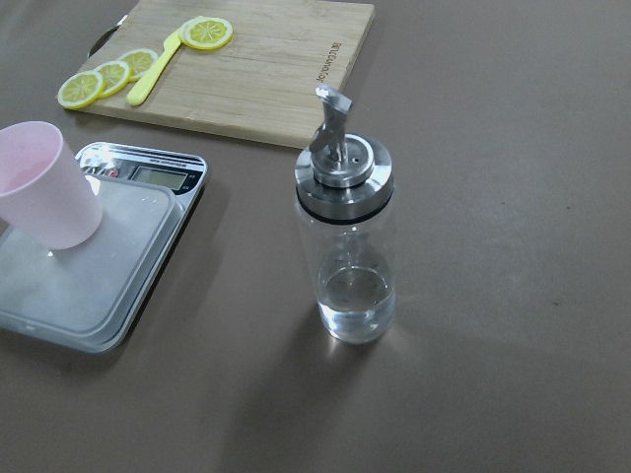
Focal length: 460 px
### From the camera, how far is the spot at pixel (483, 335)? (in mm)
347 millimetres

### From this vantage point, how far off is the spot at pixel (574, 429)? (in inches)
12 inches

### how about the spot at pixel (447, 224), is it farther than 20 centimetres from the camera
Yes

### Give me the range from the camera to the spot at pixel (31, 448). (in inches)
13 inches

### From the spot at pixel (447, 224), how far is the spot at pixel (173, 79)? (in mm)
357 millimetres

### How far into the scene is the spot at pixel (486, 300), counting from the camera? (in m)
0.36 metres

